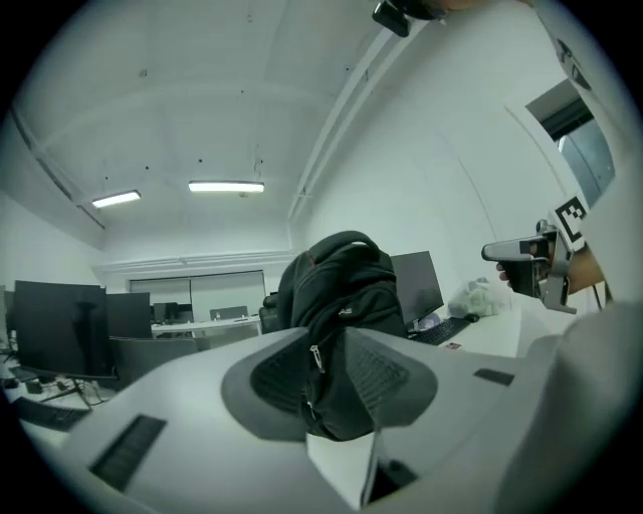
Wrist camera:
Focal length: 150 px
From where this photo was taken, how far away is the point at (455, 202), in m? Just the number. 0.801
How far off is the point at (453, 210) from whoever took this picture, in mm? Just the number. 823
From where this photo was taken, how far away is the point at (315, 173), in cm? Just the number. 209.8
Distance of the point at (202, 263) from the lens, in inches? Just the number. 100.6
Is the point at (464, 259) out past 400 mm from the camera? Yes
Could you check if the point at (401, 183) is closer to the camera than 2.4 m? Yes
